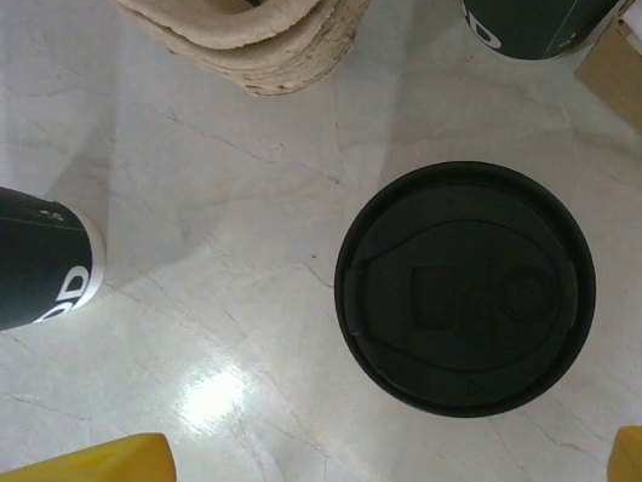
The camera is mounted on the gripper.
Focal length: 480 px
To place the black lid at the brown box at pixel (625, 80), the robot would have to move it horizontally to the right in the image.
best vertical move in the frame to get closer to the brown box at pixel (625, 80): up
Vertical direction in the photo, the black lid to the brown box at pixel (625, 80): up.
